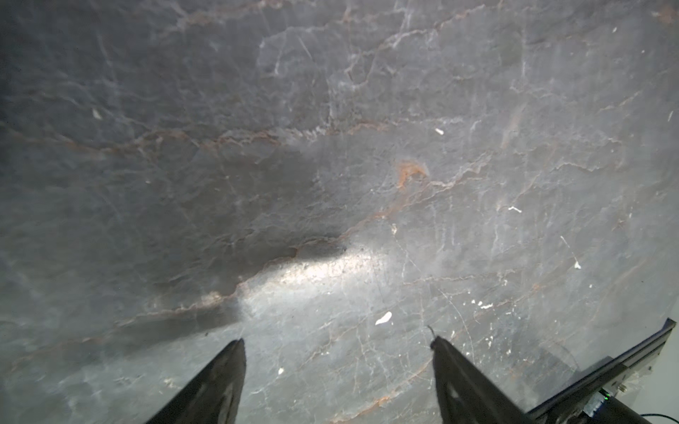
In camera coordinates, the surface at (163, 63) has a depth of 0.074 metres.
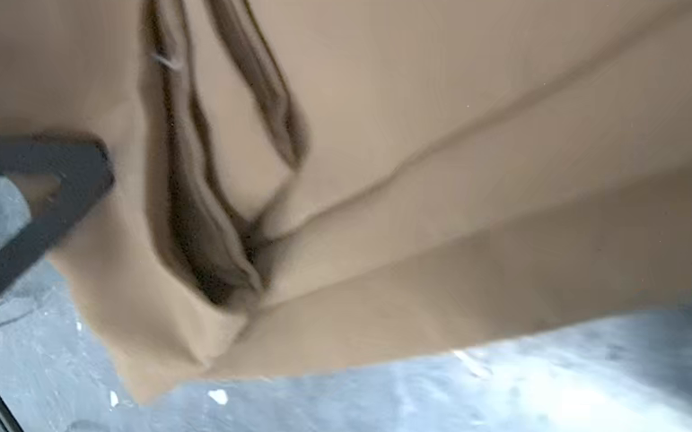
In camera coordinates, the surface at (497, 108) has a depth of 0.115 metres.
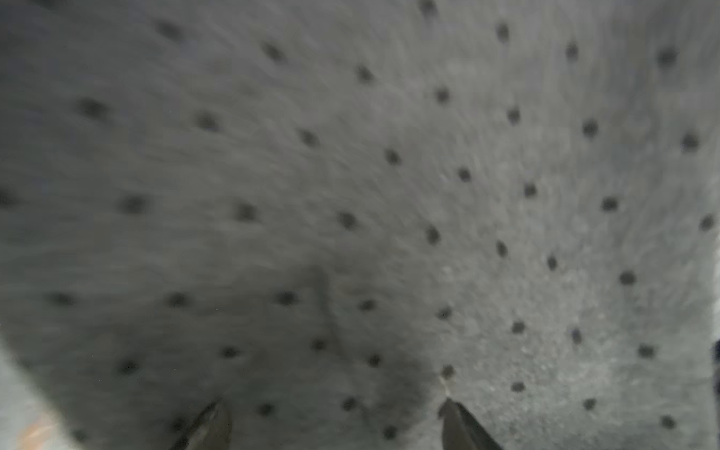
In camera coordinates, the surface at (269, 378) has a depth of 0.104 metres.
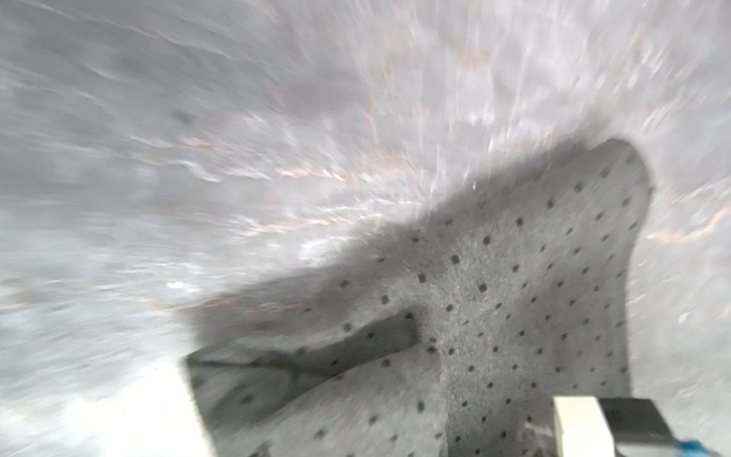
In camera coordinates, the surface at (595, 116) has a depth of 0.226 metres.
